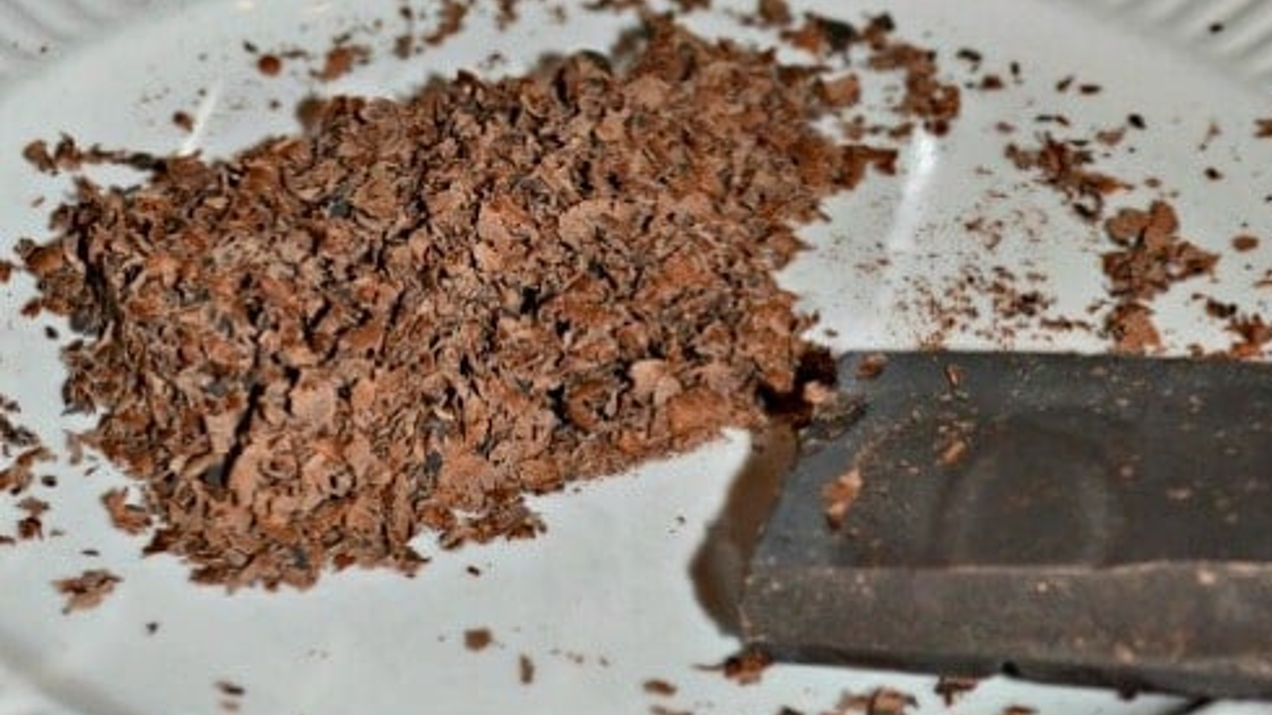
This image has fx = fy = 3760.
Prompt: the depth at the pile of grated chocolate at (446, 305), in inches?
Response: 17.0 in.

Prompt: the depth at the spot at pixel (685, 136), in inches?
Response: 18.2 in.

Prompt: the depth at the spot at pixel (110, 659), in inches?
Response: 16.3 in.

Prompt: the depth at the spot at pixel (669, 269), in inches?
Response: 17.4 in.

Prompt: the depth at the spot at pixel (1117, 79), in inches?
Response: 19.3 in.

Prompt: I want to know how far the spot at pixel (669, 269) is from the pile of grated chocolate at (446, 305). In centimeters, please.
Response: 2.8 cm.

